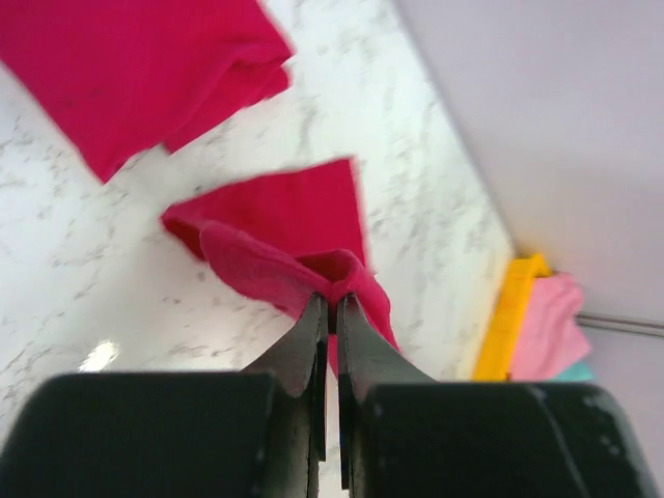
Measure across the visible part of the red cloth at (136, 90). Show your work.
Physical size: about 22.2 cm
Endpoints: (30, 90), (281, 90)
Size in pixels = 281 - 30 = 251 px
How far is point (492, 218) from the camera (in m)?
0.83
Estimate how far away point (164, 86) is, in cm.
33.3
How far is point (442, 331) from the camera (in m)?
0.71
